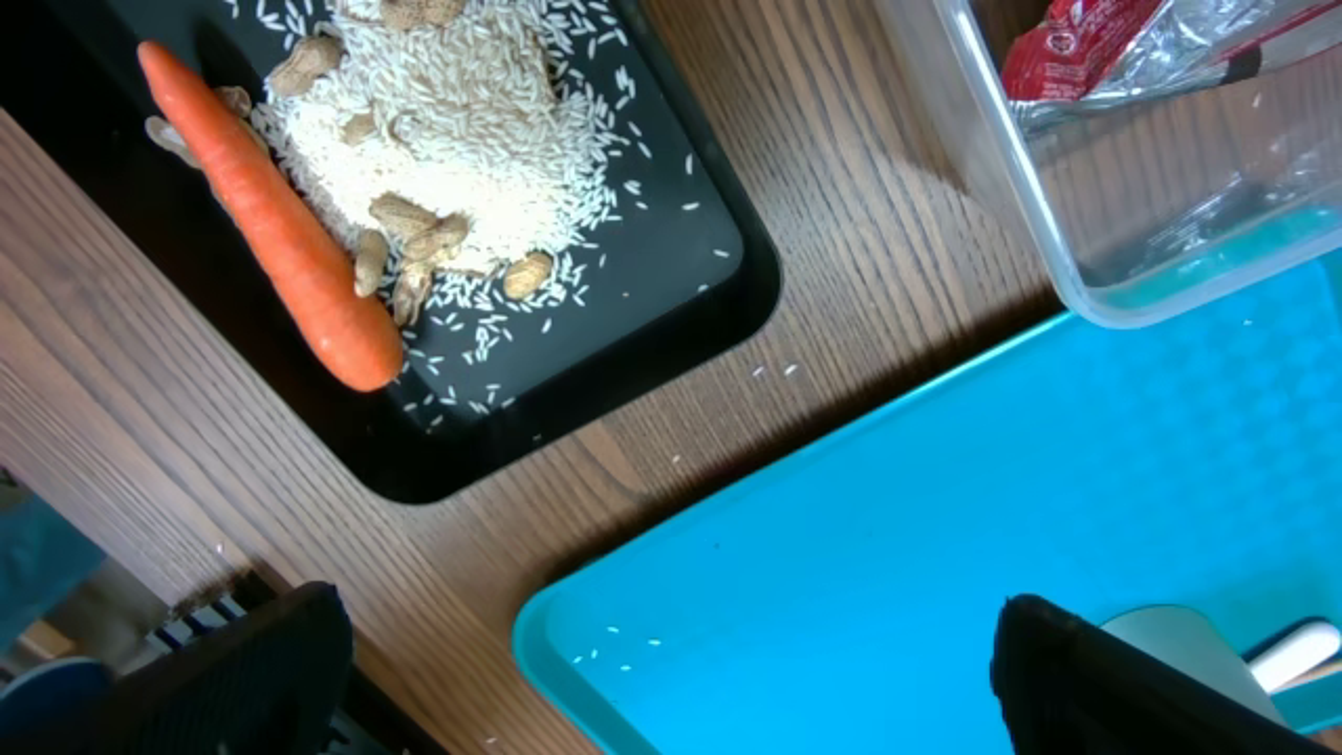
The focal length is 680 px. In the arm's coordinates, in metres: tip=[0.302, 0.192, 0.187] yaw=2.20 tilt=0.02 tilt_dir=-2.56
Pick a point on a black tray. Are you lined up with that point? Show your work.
Black tray: at (678, 300)
Spot straight below the gripper: (672, 256)
Error right in the picture ≈ 0.003 m
Error up in the picture ≈ -0.018 m
Picture right, in the arm's axes = (cos(yaw), sin(yaw)) = (cos(2.20), sin(2.20)) = (-0.589, 0.808)
Picture up, in the arm's axes = (-sin(yaw), cos(yaw)) = (-0.808, -0.589)
Move = error right · picture right + error up · picture up = 0.003 · (-0.589, 0.808) + (-0.018) · (-0.808, -0.589) = (0.013, 0.013) m
Target = tip + move = (0.302, 0.192) + (0.013, 0.013) = (0.315, 0.205) m
Length of the move = √(0.013² + 0.013²) = 0.018 m
Lined up (within 0.02 m)? 0.018 < 0.02, so yes
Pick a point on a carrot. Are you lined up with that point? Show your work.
Carrot: at (347, 328)
Spot straight below the gripper: (672, 256)
Error right in the picture ≈ -0.123 m
Error up in the picture ≈ -0.021 m
Picture right, in the arm's axes = (cos(yaw), sin(yaw)) = (cos(2.20), sin(2.20)) = (-0.589, 0.808)
Picture up, in the arm's axes = (-sin(yaw), cos(yaw)) = (-0.808, -0.589)
Move = error right · picture right + error up · picture up = -0.123 · (-0.589, 0.808) + (-0.021) · (-0.808, -0.589) = (0.089, -0.087) m
Target = tip + move = (0.302, 0.192) + (0.089, -0.087) = (0.391, 0.105) m
Length of the move = √(0.089² + (-0.087)²) = 0.124 m
Lined up (within 0.02 m)? 0.124 ≥ 0.02, so no
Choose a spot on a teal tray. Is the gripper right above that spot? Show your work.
Teal tray: at (1101, 472)
Spot straight below the gripper: (672, 256)
Error right in the picture ≈ 0.198 m
Error up in the picture ≈ -0.098 m
Picture right, in the arm's axes = (cos(yaw), sin(yaw)) = (cos(2.20), sin(2.20)) = (-0.589, 0.808)
Picture up, in the arm's axes = (-sin(yaw), cos(yaw)) = (-0.808, -0.589)
Move = error right · picture right + error up · picture up = 0.198 · (-0.589, 0.808) + (-0.098) · (-0.808, -0.589) = (-0.037, 0.218) m
Target = tip + move = (0.302, 0.192) + (-0.037, 0.218) = (0.265, 0.410) m
Length of the move = √((-0.037)² + 0.218²) = 0.221 m
Lined up (within 0.02 m)? 0.221 ≥ 0.02, so no
